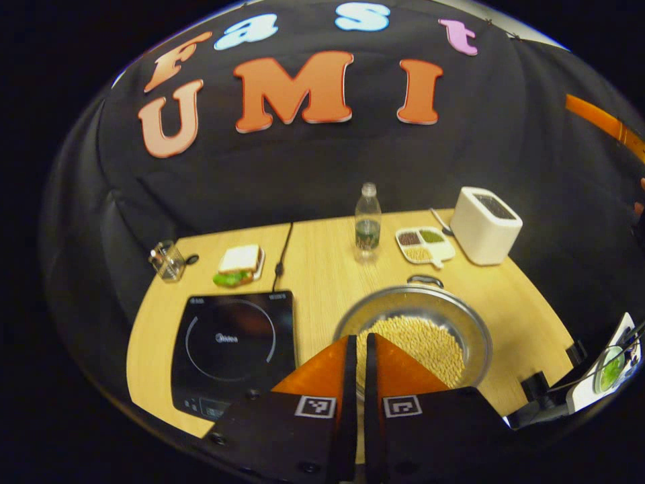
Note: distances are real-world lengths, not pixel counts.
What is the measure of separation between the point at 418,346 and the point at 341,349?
26.1 cm

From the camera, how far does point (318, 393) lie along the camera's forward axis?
2.76 inches

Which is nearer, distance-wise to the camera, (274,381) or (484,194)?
(274,381)

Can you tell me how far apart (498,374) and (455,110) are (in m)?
0.763

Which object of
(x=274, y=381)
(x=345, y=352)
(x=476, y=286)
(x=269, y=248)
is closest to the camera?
(x=345, y=352)

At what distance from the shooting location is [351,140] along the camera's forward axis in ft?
1.714

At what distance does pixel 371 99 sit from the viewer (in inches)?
16.89

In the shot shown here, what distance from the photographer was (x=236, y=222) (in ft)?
2.294

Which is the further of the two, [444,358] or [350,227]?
[350,227]

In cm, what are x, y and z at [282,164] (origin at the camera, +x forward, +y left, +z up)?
(56.5, 11.9, 24.6)

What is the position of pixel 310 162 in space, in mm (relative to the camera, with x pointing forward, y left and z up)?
(568, 39, 253)

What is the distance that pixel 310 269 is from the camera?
0.496 metres

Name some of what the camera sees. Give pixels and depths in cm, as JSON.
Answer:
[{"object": "induction cooktop", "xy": [230, 343], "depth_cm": 30.8}, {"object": "pot", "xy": [465, 329], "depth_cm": 27.5}]

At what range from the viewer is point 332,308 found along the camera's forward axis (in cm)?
40.0

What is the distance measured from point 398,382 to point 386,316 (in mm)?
295

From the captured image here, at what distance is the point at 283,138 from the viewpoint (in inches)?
19.89

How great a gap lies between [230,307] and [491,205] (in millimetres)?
647

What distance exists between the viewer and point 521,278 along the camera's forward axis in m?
0.370
